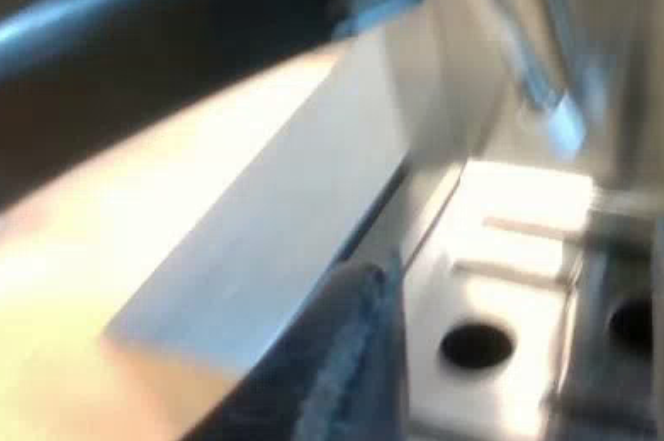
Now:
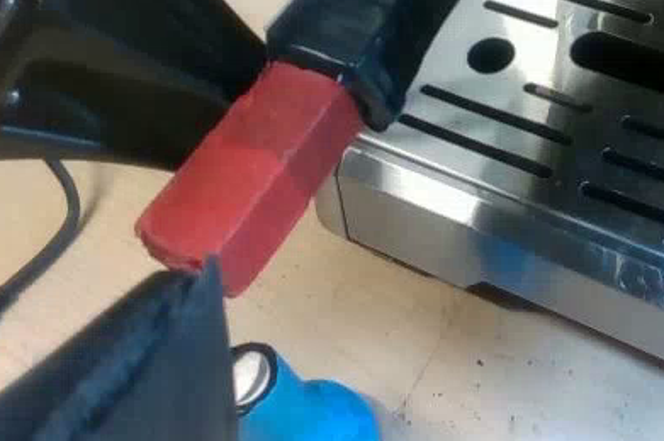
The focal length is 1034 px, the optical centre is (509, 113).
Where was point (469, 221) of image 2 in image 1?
out of view
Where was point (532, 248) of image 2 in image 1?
out of view
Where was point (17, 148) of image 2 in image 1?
out of view
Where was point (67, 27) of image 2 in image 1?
out of view
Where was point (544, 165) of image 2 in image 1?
out of view
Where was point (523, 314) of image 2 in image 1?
out of view
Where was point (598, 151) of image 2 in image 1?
out of view
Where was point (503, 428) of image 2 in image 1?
out of view
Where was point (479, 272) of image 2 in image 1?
out of view
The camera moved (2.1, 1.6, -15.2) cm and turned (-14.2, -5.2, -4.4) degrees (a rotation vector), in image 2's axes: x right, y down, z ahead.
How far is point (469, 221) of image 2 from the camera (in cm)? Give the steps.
Same point in image 1: out of view, so can't triangulate
Depth by eye: about 36.0 cm
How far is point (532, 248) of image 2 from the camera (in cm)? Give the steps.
Same point in image 1: out of view, so can't triangulate
Depth by eye: about 34.8 cm
